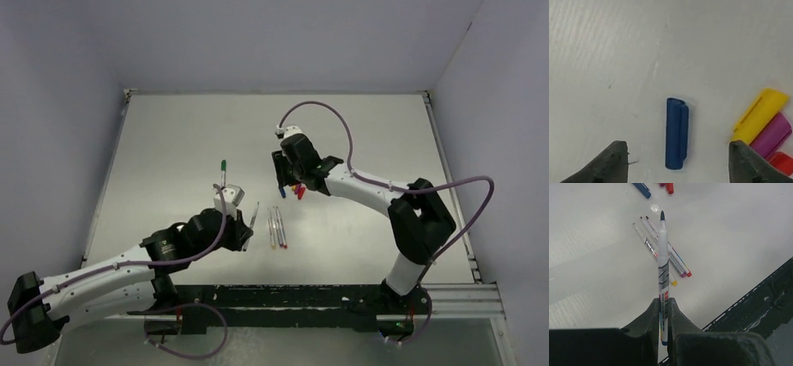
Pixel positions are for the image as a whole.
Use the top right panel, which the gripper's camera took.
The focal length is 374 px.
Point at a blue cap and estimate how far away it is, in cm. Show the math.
Position in the image: (675, 132)
Opposite edges: (675, 169), (678, 99)
Span in pixels = √((678 - 675)² + (169 - 99)²) = 70 px
Physical span ≈ 4.2 cm
Distance from the camera = focal length · physical span / span in pixels = 374 · 4.2 / 70 = 22.4 cm
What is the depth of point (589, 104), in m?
0.23
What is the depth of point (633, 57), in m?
0.22
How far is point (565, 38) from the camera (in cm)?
22.7
